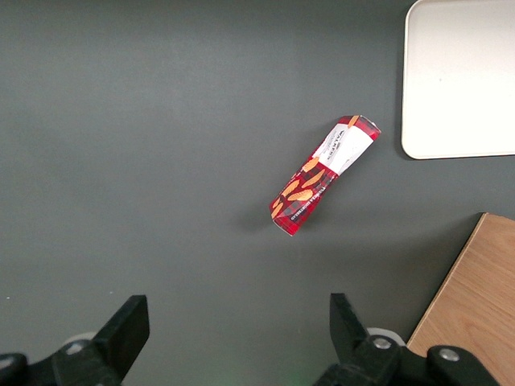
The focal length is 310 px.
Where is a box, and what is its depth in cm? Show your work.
Location: (322, 173)
Edge pixels: (276, 224), (366, 118)
Span in the image = sqrt((366 - 276)^2 + (224 - 118)^2) = 139 px
Actual span ≈ 21.1 cm
Distance from the camera = focal length * actual span / span in the image = 310 * 21.1 / 139 = 47.1 cm
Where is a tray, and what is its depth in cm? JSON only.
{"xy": [463, 76], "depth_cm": 54.1}
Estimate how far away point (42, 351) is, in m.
0.652
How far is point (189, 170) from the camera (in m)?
0.578
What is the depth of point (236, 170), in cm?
57.7
